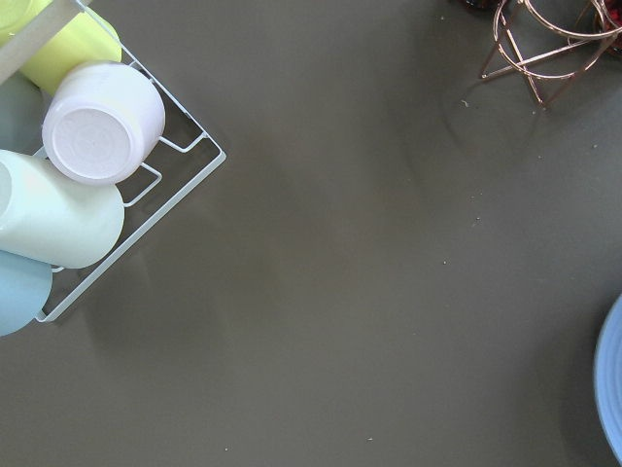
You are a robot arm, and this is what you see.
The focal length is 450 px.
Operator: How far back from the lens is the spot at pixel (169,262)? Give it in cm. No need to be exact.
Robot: 42
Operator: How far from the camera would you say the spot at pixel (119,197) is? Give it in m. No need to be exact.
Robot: 0.33
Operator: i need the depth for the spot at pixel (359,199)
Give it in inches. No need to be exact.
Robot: 16
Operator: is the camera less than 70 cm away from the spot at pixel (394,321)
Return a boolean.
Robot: True
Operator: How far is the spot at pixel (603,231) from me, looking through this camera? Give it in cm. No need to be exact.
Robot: 39
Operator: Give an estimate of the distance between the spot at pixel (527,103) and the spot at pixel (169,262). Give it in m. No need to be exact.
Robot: 0.35
